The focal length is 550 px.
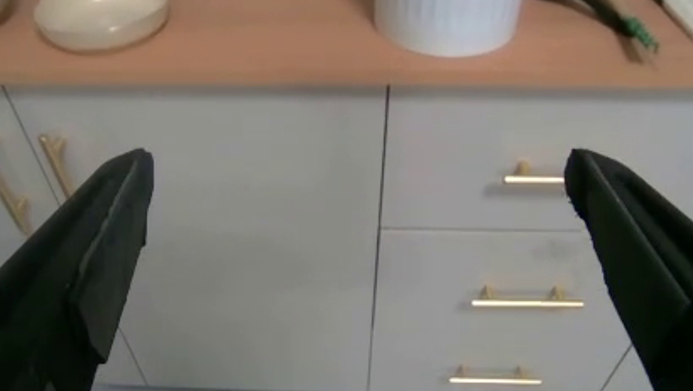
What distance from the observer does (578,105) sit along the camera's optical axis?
1.715 feet

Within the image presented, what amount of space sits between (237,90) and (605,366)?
69.9cm

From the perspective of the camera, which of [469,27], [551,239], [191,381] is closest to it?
[469,27]

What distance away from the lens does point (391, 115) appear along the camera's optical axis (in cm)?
52.9

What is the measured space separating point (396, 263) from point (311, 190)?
155 millimetres

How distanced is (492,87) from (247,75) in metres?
0.220

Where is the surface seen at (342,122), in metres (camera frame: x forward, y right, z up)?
(0.536, -0.003, 0.070)

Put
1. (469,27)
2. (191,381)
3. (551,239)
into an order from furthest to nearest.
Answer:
1. (191,381)
2. (551,239)
3. (469,27)

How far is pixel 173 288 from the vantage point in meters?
0.733

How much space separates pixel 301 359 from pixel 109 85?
51.0 cm

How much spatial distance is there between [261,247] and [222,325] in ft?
0.618

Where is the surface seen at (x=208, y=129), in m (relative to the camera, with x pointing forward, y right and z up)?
(0.543, -0.135, 0.065)

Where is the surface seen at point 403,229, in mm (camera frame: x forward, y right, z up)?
(641, 65, -38)

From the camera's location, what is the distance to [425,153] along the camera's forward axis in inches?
22.12

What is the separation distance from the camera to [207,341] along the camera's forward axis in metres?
0.823

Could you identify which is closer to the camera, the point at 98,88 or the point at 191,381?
the point at 98,88

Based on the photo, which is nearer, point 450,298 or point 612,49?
point 612,49

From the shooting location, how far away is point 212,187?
1.963ft

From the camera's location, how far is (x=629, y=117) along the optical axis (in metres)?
0.534

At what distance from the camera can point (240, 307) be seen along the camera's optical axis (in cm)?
75.4

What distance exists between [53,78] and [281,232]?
0.289m

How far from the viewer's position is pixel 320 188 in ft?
1.960

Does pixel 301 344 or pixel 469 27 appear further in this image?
pixel 301 344
